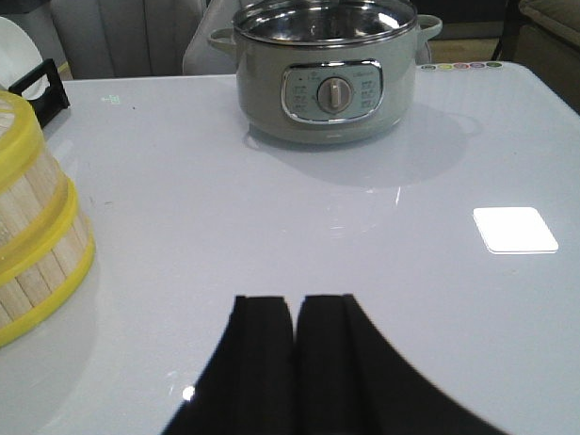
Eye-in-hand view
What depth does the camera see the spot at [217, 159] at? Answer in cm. 60.2 cm
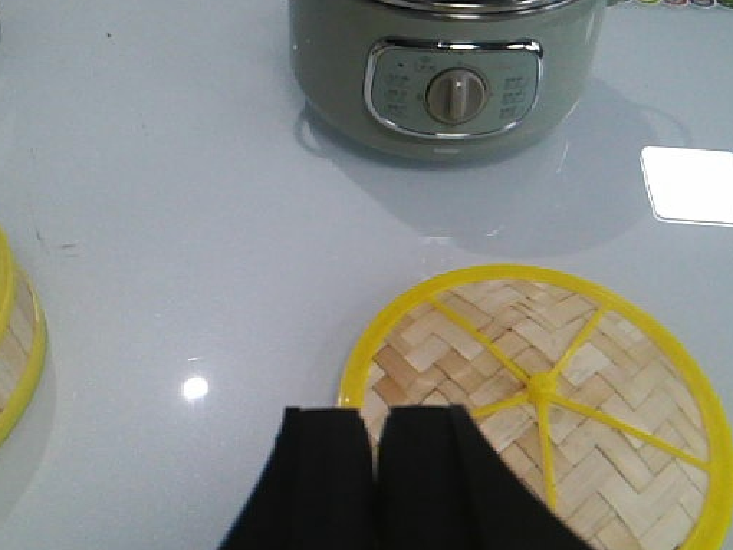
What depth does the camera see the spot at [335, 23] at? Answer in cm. 48.2 cm
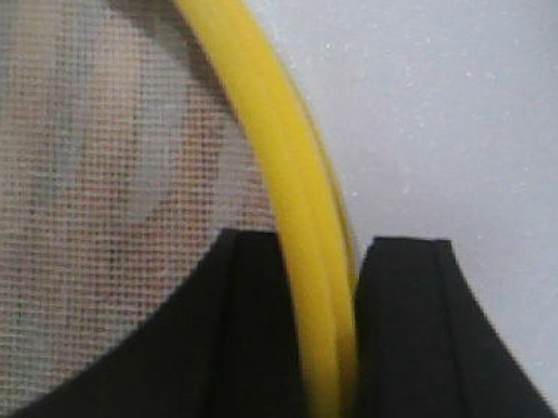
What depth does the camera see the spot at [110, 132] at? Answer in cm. 15.8 cm
